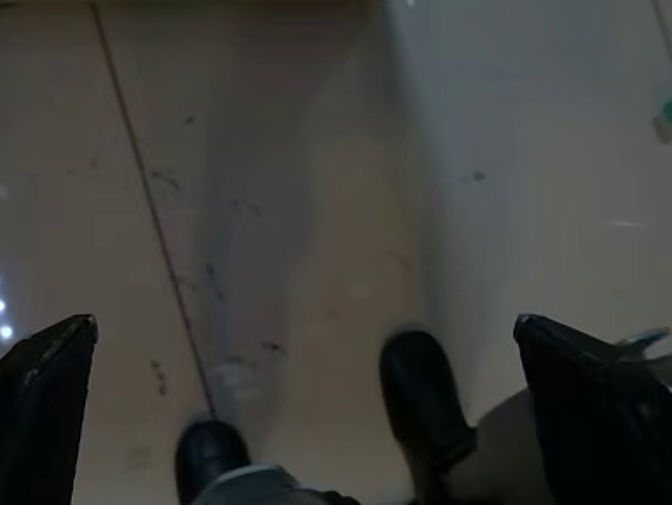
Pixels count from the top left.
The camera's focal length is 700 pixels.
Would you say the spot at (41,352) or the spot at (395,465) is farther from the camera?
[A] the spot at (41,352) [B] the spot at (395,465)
[B] the spot at (395,465)
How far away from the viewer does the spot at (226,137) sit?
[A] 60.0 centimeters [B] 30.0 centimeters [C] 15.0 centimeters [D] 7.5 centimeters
[A] 60.0 centimeters
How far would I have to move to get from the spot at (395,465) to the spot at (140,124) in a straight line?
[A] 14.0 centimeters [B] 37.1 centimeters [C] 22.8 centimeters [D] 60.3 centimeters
[B] 37.1 centimeters
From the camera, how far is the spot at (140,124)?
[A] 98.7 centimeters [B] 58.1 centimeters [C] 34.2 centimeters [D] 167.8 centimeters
[B] 58.1 centimeters
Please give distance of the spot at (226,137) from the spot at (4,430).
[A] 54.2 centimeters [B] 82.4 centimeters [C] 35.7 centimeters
[A] 54.2 centimeters
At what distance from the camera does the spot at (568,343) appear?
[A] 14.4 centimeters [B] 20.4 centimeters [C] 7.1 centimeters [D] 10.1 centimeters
[D] 10.1 centimeters
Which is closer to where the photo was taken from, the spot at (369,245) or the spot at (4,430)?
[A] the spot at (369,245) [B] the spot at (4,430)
[B] the spot at (4,430)
